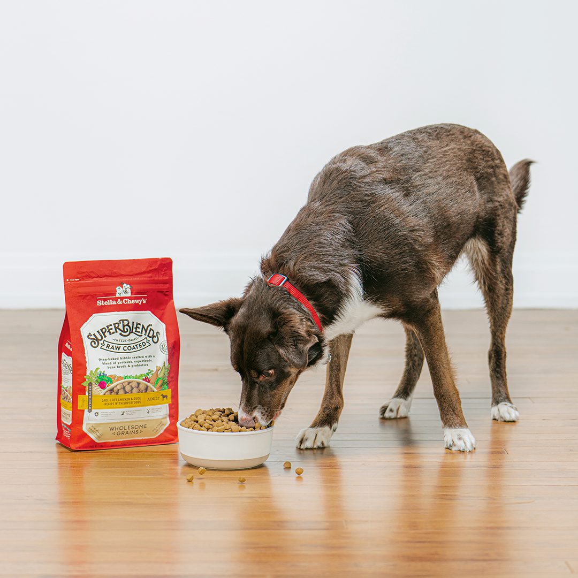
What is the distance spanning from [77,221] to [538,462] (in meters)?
4.27

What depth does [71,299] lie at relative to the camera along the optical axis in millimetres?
2543

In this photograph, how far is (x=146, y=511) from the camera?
81.3 inches

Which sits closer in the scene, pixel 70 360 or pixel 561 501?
pixel 561 501

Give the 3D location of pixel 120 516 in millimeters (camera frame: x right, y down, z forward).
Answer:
(-433, 586, 2023)

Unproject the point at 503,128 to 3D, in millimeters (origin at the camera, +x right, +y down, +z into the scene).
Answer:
(1583, -1181, 5793)

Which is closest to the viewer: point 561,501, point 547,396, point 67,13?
point 561,501

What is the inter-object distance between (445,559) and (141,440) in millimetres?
1240

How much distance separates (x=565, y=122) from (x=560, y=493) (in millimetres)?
4222

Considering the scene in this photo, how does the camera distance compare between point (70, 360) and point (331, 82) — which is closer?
point (70, 360)

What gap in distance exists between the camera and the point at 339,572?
66.6 inches

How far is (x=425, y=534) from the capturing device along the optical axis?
190cm

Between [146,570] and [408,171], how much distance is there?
1631 mm

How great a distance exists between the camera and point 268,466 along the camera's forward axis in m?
2.47

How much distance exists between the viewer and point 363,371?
12.8 feet

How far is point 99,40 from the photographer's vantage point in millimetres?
5734

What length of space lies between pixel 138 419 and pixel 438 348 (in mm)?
1046

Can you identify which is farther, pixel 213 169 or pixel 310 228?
pixel 213 169

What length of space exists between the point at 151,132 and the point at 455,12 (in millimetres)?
2377

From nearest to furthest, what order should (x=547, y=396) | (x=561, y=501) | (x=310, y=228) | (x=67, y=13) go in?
(x=561, y=501), (x=310, y=228), (x=547, y=396), (x=67, y=13)

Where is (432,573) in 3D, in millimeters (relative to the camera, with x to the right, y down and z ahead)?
(308, 611, 1689)

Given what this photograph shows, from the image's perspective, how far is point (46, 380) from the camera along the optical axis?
3.62 m

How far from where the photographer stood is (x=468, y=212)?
9.52 feet
